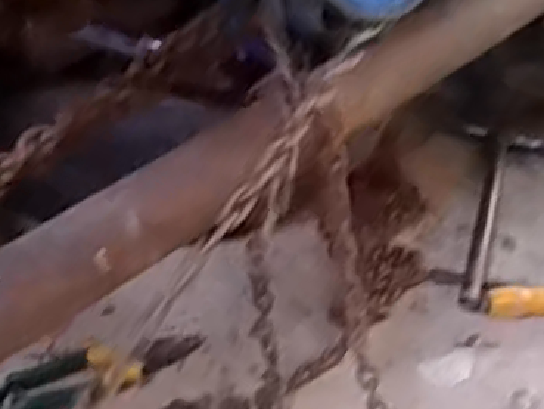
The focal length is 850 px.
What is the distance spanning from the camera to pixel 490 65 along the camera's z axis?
4.132ft

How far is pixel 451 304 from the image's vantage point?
3.075 ft

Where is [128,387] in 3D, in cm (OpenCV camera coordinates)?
(-14.3, 18.3, 82.8)

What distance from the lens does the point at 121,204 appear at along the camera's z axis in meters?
0.574

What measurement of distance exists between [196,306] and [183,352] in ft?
0.204

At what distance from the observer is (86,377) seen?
2.701 ft

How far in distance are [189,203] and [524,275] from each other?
1.727 ft

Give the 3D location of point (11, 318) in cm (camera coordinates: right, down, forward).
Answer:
(-16.2, 7.1, 51.3)

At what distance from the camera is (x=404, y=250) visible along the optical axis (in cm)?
98.6

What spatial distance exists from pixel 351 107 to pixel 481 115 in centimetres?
55.6

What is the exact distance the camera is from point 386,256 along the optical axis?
38.30 inches

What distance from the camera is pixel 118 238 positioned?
563 millimetres

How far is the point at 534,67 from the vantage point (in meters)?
1.277

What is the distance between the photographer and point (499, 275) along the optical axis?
984 millimetres

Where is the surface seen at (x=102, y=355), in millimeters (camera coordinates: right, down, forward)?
(-172, 152, 838)
